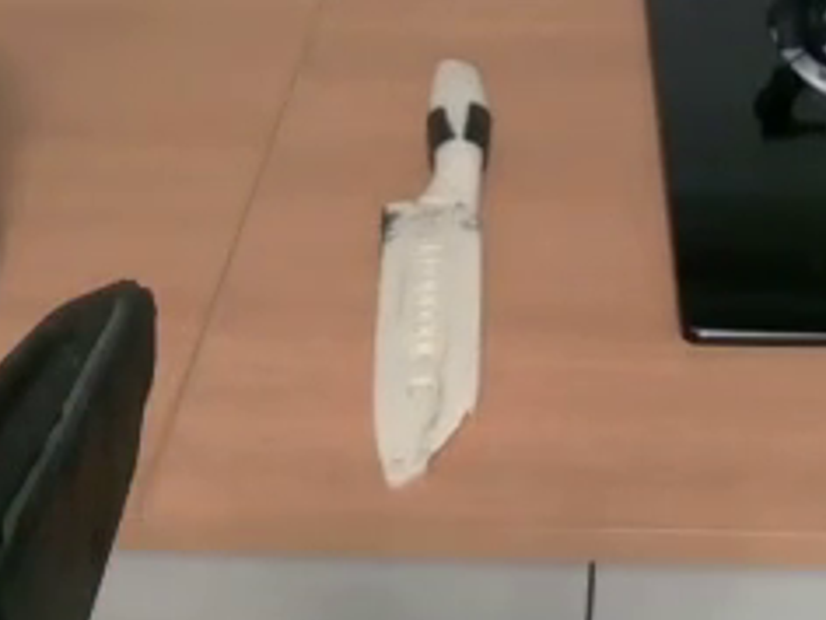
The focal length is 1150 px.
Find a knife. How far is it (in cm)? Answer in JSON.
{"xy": [428, 229], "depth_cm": 47.5}
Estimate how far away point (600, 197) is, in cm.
51.0
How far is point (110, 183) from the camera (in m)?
0.523
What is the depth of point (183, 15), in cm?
64.0
